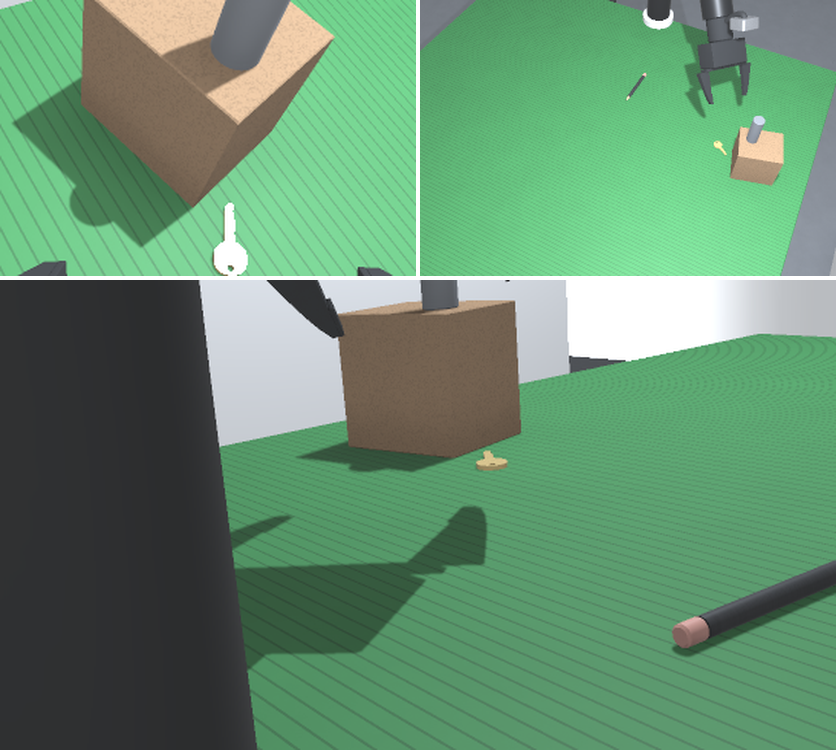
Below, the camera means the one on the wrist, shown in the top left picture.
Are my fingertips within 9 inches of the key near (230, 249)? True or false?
true
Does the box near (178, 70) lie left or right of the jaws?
Looks like left.
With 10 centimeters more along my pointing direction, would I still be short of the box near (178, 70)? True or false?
false
